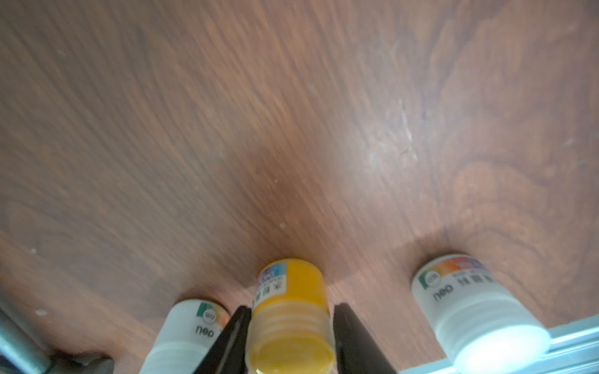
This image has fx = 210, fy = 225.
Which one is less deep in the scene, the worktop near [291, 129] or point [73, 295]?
The worktop near [291, 129]
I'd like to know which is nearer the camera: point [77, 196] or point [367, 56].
Point [367, 56]
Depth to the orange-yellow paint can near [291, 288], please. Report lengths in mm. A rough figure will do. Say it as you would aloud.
Eighty-three millimetres
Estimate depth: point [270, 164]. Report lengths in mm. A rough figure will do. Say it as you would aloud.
Seventy-eight millimetres
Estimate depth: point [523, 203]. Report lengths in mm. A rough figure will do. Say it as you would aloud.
Eighty-seven millimetres
